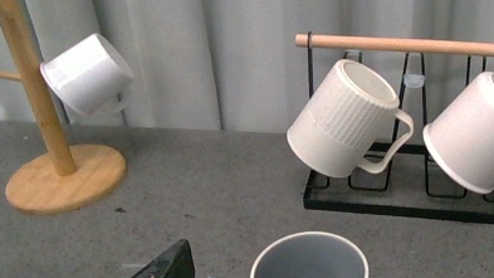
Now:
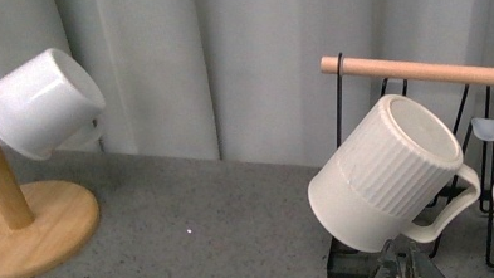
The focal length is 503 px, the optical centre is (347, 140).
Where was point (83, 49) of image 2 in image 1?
[114, 42]
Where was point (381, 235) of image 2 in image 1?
[341, 163]
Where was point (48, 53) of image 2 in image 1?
[94, 36]
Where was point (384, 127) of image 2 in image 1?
[339, 80]
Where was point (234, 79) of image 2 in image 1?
[232, 63]
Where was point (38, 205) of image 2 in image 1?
[79, 160]
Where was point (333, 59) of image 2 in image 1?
[304, 36]
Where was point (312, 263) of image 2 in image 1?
[292, 197]
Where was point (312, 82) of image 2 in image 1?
[293, 62]
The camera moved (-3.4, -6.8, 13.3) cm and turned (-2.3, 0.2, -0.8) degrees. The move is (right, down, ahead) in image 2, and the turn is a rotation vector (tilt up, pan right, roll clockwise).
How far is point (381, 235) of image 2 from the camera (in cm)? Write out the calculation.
Match in image 1: (341, 163)
Lens distortion: small
Without the rotation = (341, 163) rotated by (2.3, -0.2, 0.8) degrees = (339, 143)
Parallax in y = 143 - 235 = -92 px
Pixels from centre = 143 - 140 = 3 px
Depth = (focal length * move down - pixels from centre * move ahead) / parallax = (503 * (-6.8) - 3 * 13.3) / (-92) = (-3420.4 - 39.9) / (-92) = -3460.3 / (-92) = 37.6 cm
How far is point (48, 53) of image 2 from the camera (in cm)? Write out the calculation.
Match in image 1: (94, 36)
Lens distortion: small
Without the rotation = (94, 36) rotated by (2.3, -0.2, 0.8) degrees = (91, 11)
Parallax in x = 91 - 48 = 43 px
Pixels from centre = 91 - 347 = -256 px
Depth = (focal length * move right - pixels from centre * move ahead) / parallax = (503 * (-3.4) - (-256) * 13.3) / 43 = (-1710.2 - (-3404.8)) / 43 = 1694.6 / 43 = 39.4 cm
